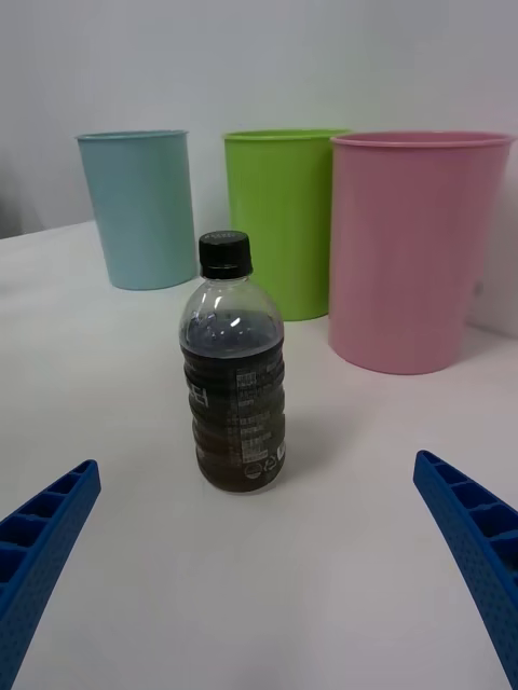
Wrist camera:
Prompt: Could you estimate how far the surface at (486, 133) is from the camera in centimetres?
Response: About 42.0cm.

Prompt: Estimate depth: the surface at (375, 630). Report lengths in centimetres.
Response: About 22.9cm.

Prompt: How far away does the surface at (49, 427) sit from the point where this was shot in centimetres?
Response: About 38.6cm.

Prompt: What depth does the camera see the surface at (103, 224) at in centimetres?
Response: About 64.1cm.

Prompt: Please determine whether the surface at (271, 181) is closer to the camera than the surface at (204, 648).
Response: No.

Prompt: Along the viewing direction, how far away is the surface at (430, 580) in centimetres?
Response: About 25.2cm.

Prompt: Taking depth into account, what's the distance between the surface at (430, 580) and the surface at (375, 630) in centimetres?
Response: About 4.8cm.

